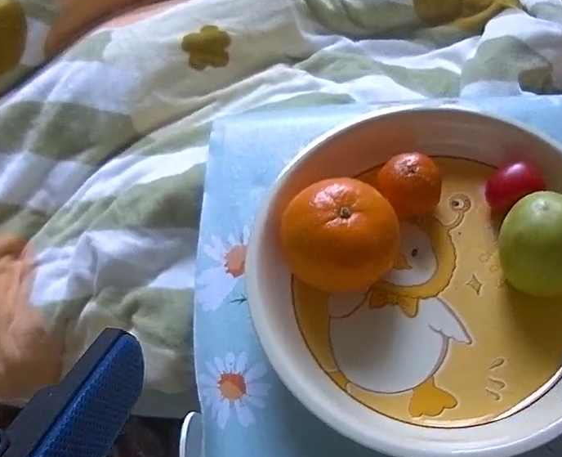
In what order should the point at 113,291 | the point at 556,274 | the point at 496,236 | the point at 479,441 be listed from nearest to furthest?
the point at 479,441, the point at 556,274, the point at 496,236, the point at 113,291

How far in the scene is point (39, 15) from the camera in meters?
0.644

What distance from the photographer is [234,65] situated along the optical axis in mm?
647

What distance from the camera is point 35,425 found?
7.8 cm

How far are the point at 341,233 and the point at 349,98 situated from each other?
1.153 ft

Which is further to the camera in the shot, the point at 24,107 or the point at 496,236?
the point at 24,107

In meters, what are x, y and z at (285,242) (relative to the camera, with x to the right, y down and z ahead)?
(0.002, 0.007, 0.241)

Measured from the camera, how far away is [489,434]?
0.650 feet

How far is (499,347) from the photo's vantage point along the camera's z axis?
23.2 cm

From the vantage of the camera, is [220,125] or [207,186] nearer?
[207,186]

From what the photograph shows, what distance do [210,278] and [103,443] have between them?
190 millimetres

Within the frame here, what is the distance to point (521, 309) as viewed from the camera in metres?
0.240

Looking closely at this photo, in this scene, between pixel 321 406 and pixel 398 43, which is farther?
pixel 398 43

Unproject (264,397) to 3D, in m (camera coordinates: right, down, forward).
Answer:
(-0.010, 0.085, 0.245)

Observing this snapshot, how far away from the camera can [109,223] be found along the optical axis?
515mm

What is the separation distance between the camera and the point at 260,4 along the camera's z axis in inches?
25.66

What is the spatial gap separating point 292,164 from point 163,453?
0.629 metres

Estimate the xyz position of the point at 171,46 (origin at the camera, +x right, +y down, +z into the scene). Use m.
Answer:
(-0.152, -0.238, 0.633)

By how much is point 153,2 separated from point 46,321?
500 mm

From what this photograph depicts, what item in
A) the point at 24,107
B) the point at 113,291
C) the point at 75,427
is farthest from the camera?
the point at 24,107

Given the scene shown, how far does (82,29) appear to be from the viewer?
0.683 m

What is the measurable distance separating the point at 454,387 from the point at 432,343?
2.5cm

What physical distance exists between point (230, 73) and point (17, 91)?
32.2 centimetres
